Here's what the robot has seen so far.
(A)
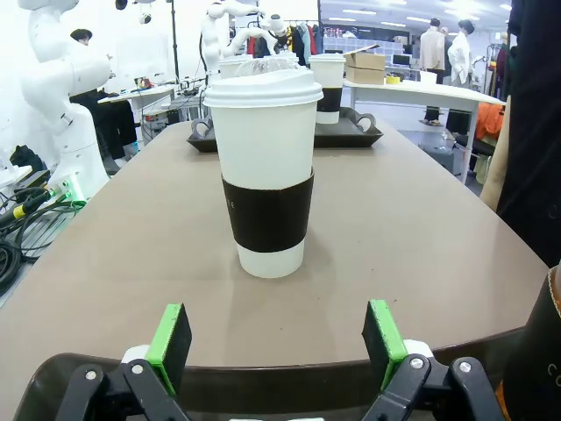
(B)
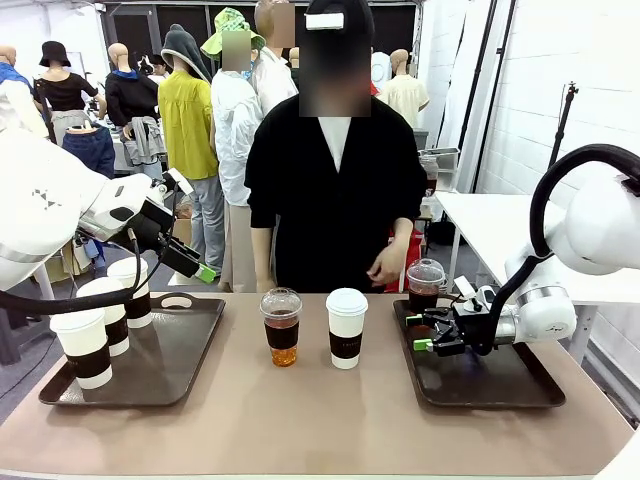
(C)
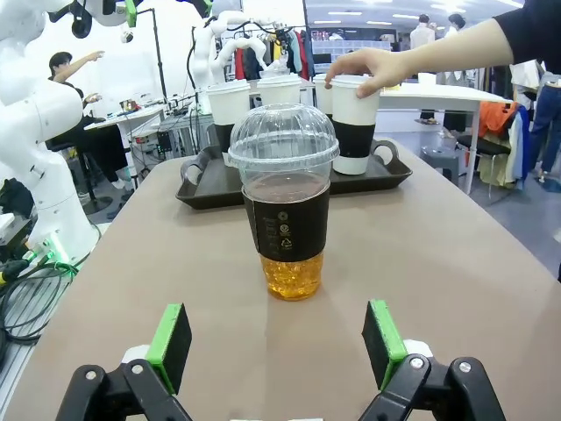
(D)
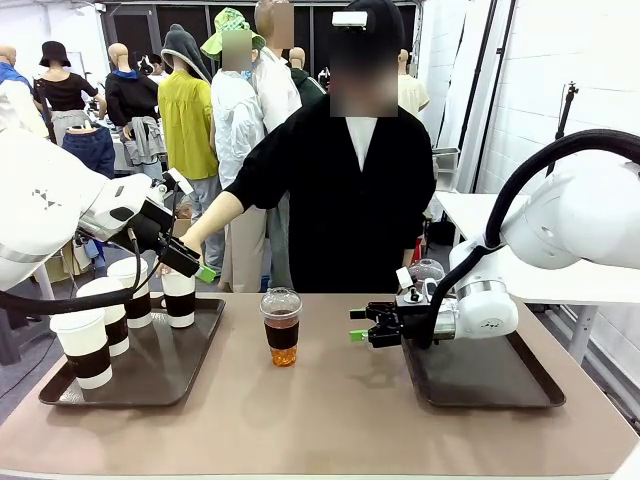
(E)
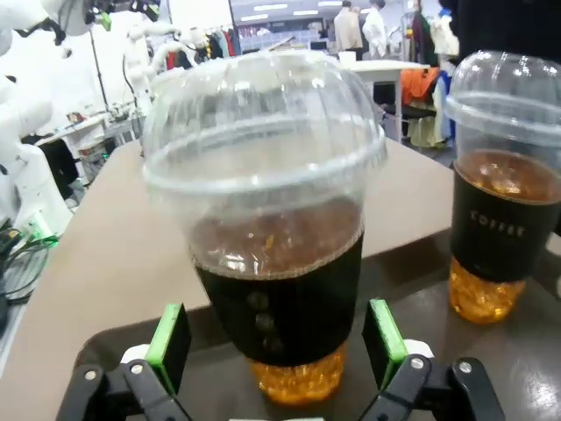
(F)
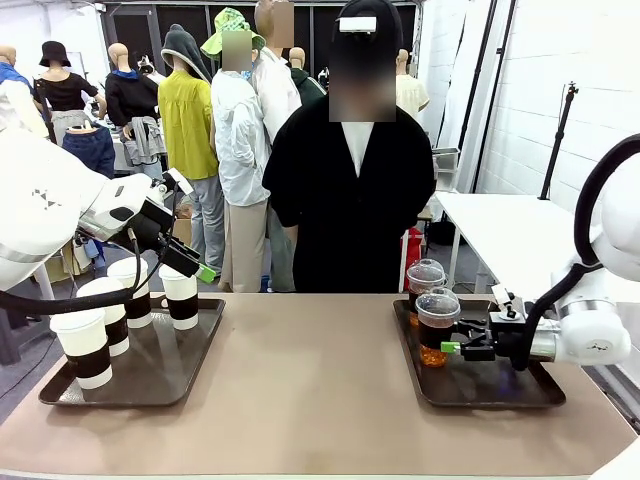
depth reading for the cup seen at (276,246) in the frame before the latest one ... 3.8 inches
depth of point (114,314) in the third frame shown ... 11.8 inches
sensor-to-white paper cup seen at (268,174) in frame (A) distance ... 8.8 inches
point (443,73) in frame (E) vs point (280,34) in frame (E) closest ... Point (443,73) in frame (E)
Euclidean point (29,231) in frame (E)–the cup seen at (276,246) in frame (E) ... 34.2 inches
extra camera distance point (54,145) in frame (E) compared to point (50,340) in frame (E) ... 73.6 inches
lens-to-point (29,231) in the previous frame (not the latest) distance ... 25.7 inches
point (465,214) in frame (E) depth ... 6.6 inches
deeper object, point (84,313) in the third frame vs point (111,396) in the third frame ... Point (84,313) in the third frame
